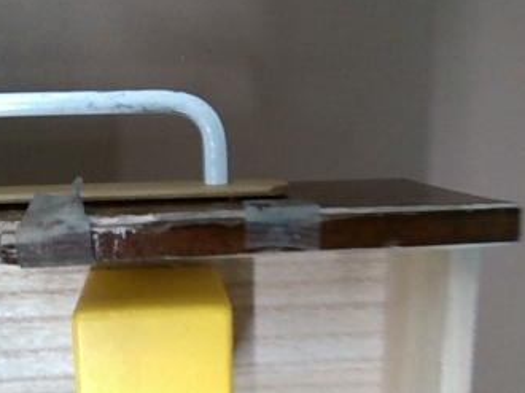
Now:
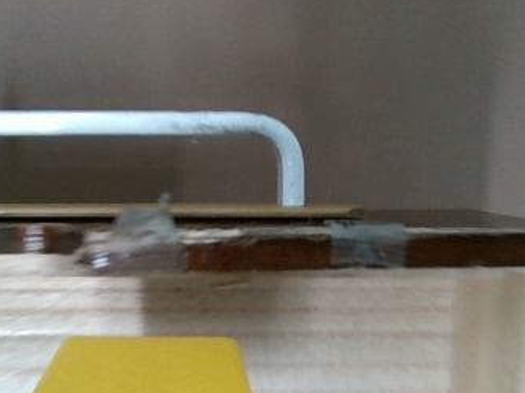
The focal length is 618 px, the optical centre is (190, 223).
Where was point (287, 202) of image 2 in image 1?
[209, 181]
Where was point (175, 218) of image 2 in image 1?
[89, 204]
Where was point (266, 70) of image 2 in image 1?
[204, 36]
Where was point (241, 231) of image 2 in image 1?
[154, 216]
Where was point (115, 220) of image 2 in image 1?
[28, 207]
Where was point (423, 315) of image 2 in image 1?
[356, 286]
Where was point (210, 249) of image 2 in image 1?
[123, 236]
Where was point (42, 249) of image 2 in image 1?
out of view
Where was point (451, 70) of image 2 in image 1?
[391, 32]
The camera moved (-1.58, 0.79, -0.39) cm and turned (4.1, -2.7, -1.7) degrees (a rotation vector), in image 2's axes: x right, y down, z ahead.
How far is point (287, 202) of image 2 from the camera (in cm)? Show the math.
Match in image 1: (209, 181)
Lens distortion: small
Corrected for the turn = (209, 181) rotated by (-4.1, 2.7, 1.7) degrees = (239, 226)
Shift in x = 239 - 287 = -48 px
Pixels from centre = 239 - 190 = 49 px
Depth = (focal length * move right - pixels from centre * move ahead) / shift = (618 * (-1.58) - 49 * (-0.39)) / (-48) = (-976.44 - (-19.11)) / (-48) = -957.33 / (-48) = 19.9 cm
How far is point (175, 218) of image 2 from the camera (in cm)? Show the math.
Match in image 1: (89, 204)
Lens distortion: small
Corrected for the turn = (89, 204) rotated by (-4.1, 2.7, 1.7) degrees = (119, 246)
Shift in x = 119 - 175 = -56 px
Pixels from centre = 119 - 190 = -71 px
Depth = (focal length * move right - pixels from centre * move ahead) / shift = (618 * (-1.58) - (-71) * (-0.39)) / (-56) = (-976.44 - 27.69) / (-56) = -1004.13 / (-56) = 17.9 cm
